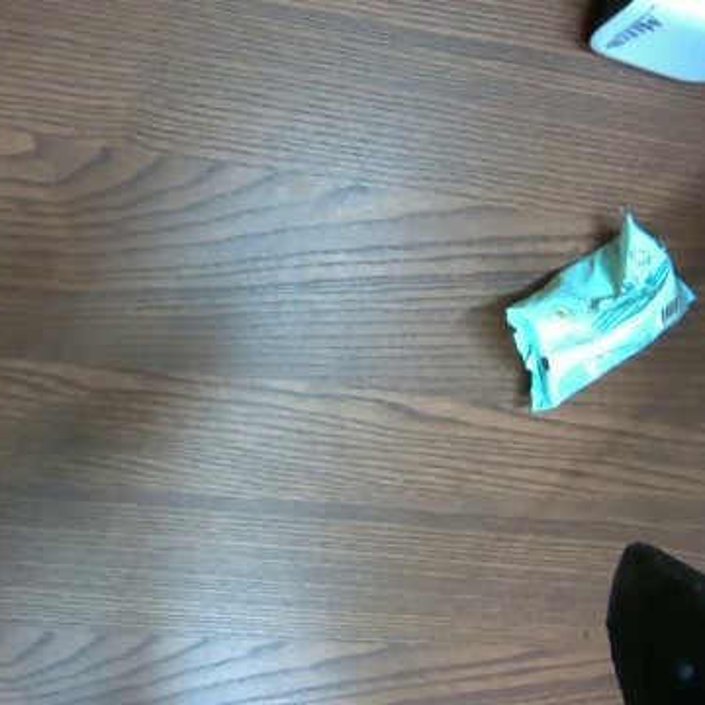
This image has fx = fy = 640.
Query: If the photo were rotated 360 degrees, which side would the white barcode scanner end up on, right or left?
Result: right
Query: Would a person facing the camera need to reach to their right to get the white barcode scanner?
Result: no
